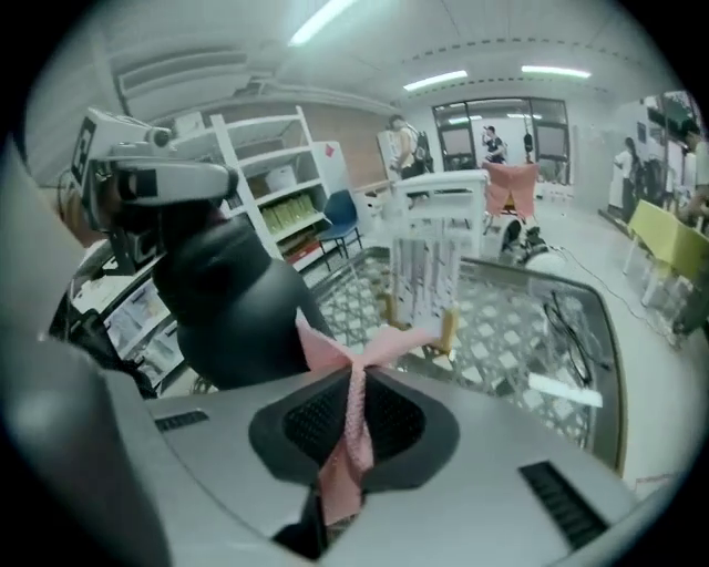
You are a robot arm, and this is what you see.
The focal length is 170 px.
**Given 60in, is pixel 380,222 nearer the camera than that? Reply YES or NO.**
NO.

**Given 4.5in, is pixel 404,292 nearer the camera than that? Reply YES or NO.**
NO.

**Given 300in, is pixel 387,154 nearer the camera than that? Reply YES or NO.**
YES.

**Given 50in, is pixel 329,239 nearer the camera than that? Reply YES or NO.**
NO.

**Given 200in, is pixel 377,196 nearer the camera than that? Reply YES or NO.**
YES.

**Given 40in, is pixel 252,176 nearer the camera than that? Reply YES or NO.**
NO.

